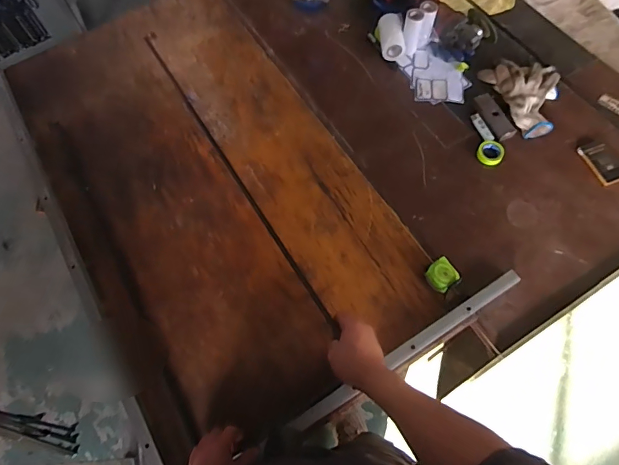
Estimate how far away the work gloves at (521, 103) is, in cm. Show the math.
Opposite edges: (477, 77), (560, 77)
Real size ≈ 19.3 cm
Apparent size = 560 - 477 = 83 px
Focal length ≈ 410 px
Distance = focal length * real size / apparent size = 410 * 19.3 / 83 = 95.3 cm
